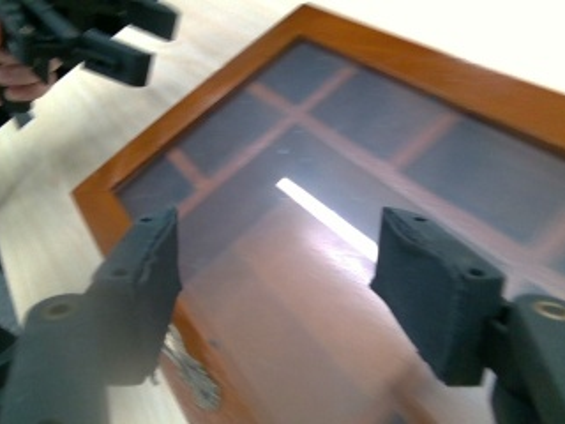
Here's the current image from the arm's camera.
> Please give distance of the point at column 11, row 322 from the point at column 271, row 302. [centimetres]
Around 154.5 centimetres, point to point.
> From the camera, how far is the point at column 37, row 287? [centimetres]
The depth is 27.4 centimetres.
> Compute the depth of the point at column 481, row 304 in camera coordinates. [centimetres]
About 7.3 centimetres from the camera.
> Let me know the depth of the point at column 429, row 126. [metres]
Roughly 0.235 metres from the viewpoint.
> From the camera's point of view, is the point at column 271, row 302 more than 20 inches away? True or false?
false
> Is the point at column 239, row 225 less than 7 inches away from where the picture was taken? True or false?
false
